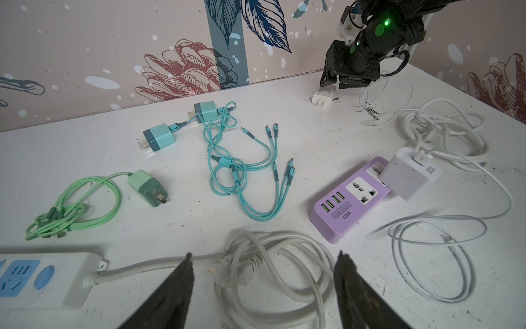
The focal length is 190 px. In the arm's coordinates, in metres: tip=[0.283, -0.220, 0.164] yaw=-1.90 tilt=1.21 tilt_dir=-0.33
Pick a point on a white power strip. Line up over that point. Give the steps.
White power strip: at (42, 279)
Where the gripper would land: (260, 309)
Error right in the image ≈ -0.241 m
Error up in the image ≈ 0.025 m
Image right, in the arm's axes = (cos(yaw), sin(yaw)) = (cos(-1.90), sin(-1.90)) = (-0.323, -0.946)
Image up, in the arm's axes = (-sin(yaw), cos(yaw)) = (0.946, -0.323)
Move = error right · image right + error up · image up = -0.241 · (-0.323, -0.946) + 0.025 · (0.946, -0.323) = (0.101, 0.220) m
Target = tip + move = (0.283, -0.220) + (0.101, 0.220) = (0.384, 0.000) m
Distance to move = √(0.101² + 0.220²) = 0.242 m
Lined up to begin with (within 0.02 m)? 0.242 ≥ 0.02, so no
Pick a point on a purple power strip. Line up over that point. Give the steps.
Purple power strip: at (353, 199)
Where the gripper would land: (260, 309)
Error right in the image ≈ 0.131 m
Error up in the image ≈ 0.111 m
Image right, in the arm's axes = (cos(yaw), sin(yaw)) = (cos(-1.90), sin(-1.90)) = (-0.323, -0.946)
Image up, in the arm's axes = (-sin(yaw), cos(yaw)) = (0.946, -0.323)
Move = error right · image right + error up · image up = 0.131 · (-0.323, -0.946) + 0.111 · (0.946, -0.323) = (0.063, -0.160) m
Target = tip + move = (0.283, -0.220) + (0.063, -0.160) = (0.346, -0.380) m
Distance to move = √(0.063² + (-0.160)²) = 0.172 m
Lined up to begin with (within 0.02 m)? 0.172 ≥ 0.02, so no
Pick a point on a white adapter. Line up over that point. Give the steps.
White adapter: at (409, 176)
Where the gripper would land: (260, 309)
Error right in the image ≈ 0.194 m
Error up in the image ≈ 0.119 m
Image right, in the arm's axes = (cos(yaw), sin(yaw)) = (cos(-1.90), sin(-1.90)) = (-0.323, -0.946)
Image up, in the arm's axes = (-sin(yaw), cos(yaw)) = (0.946, -0.323)
Move = error right · image right + error up · image up = 0.194 · (-0.323, -0.946) + 0.119 · (0.946, -0.323) = (0.050, -0.222) m
Target = tip + move = (0.283, -0.220) + (0.050, -0.222) = (0.333, -0.442) m
Distance to move = √(0.050² + (-0.222)²) = 0.228 m
Lined up to begin with (within 0.02 m)? 0.228 ≥ 0.02, so no
